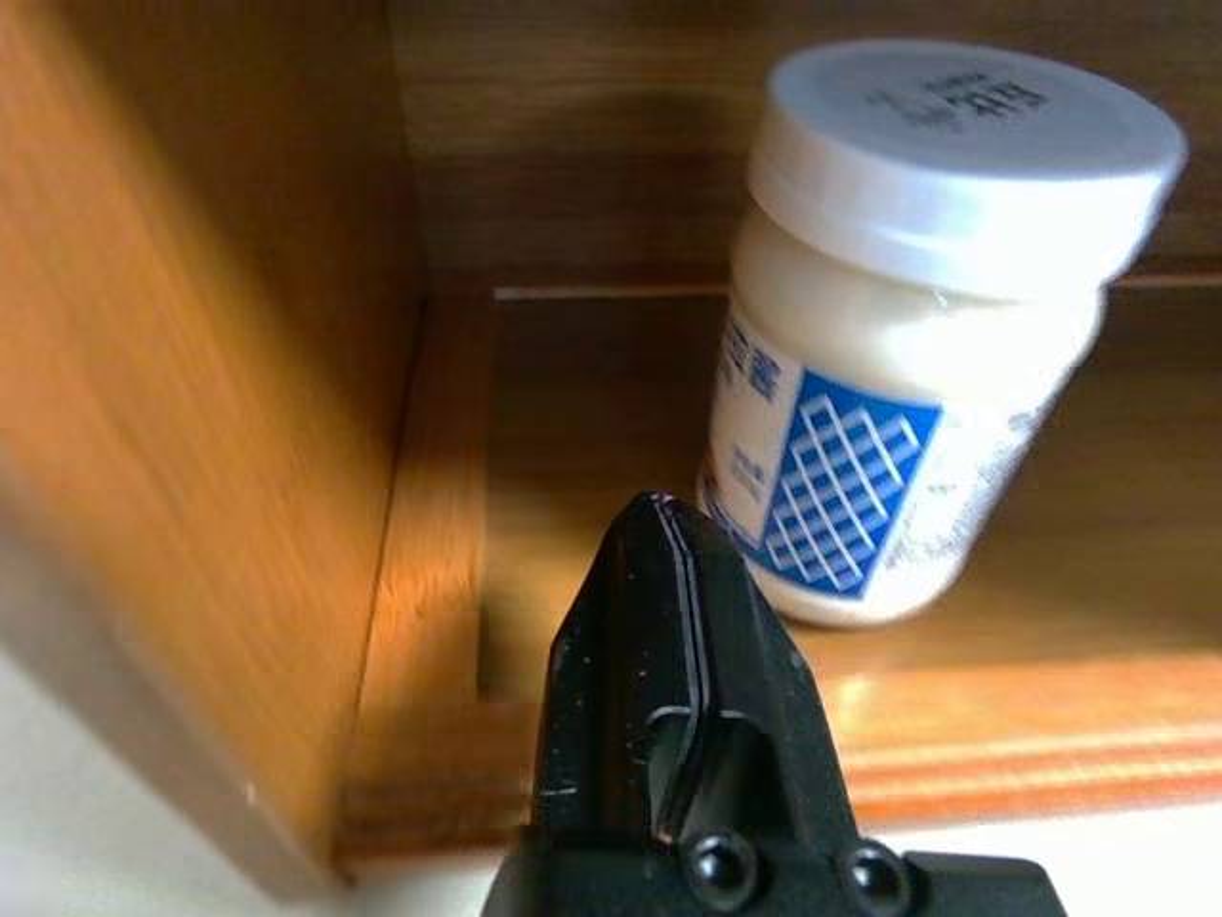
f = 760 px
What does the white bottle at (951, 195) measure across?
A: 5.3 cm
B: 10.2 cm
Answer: A
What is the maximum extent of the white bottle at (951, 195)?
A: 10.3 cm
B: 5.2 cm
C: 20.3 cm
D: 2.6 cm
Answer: A
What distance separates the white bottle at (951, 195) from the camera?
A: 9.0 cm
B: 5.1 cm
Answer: A
